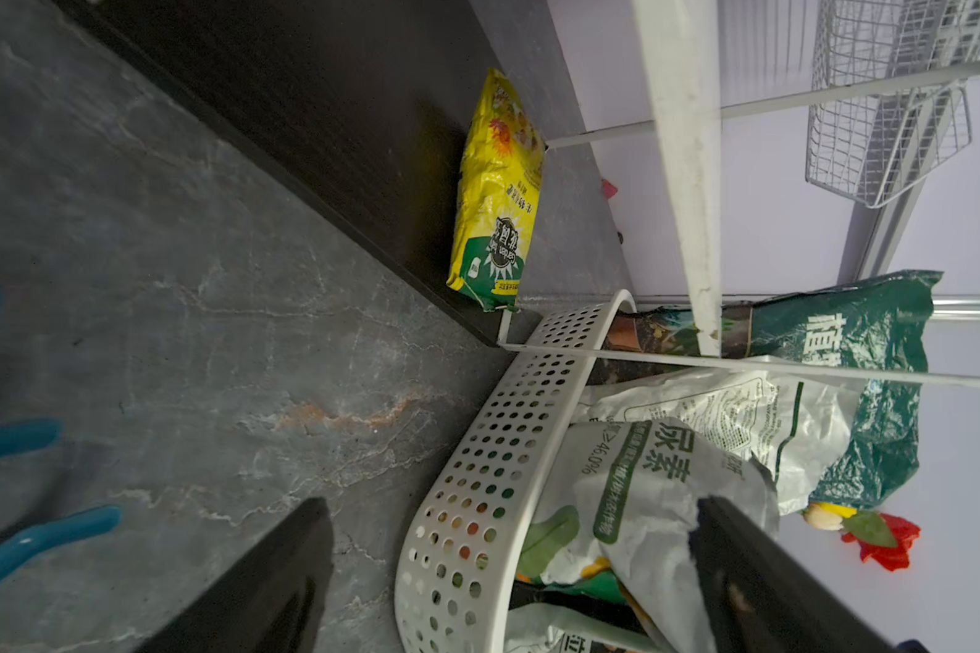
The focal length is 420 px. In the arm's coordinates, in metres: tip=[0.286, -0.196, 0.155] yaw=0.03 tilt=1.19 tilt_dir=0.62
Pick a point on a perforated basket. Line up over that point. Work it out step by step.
Perforated basket: pixel (460, 549)
Going straight down, the gripper lands at: (178, 443)
Gap right in the picture ≈ 0.109 m
Gap up in the picture ≈ -0.073 m
Picture right, in the arm's axes = (cos(yaw), sin(yaw)) = (cos(0.03), sin(0.03)) = (1.000, 0.030)
Picture up, in the arm's axes = (-sin(yaw), cos(yaw)) = (-0.030, 1.000)
Move = gap right × picture right + gap up × picture up = 0.109 × (1.000, 0.030) + (-0.073) × (-0.030, 1.000) = (0.111, -0.070) m
Goal = tip + move = (0.286, -0.196) + (0.111, -0.070) = (0.397, -0.266) m
Length of the move = √(0.111² + (-0.070)²) = 0.131 m
Lined up already (within 0.02 m)? 0.131 ≥ 0.02, so no
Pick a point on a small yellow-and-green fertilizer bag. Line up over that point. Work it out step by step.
Small yellow-and-green fertilizer bag: pixel (506, 148)
Going straight down, the gripper lands at: (178, 443)
Gap right in the picture ≈ 0.156 m
Gap up in the picture ≈ 0.148 m
Picture right, in the arm's axes = (cos(yaw), sin(yaw)) = (cos(0.03), sin(0.03)) = (1.000, 0.030)
Picture up, in the arm's axes = (-sin(yaw), cos(yaw)) = (-0.030, 1.000)
Move = gap right × picture right + gap up × picture up = 0.156 × (1.000, 0.030) + 0.148 × (-0.030, 1.000) = (0.152, 0.153) m
Goal = tip + move = (0.286, -0.196) + (0.152, 0.153) = (0.438, -0.043) m
Length of the move = √(0.152² + 0.153²) = 0.216 m
Lined up already (within 0.02 m)? 0.216 ≥ 0.02, so no
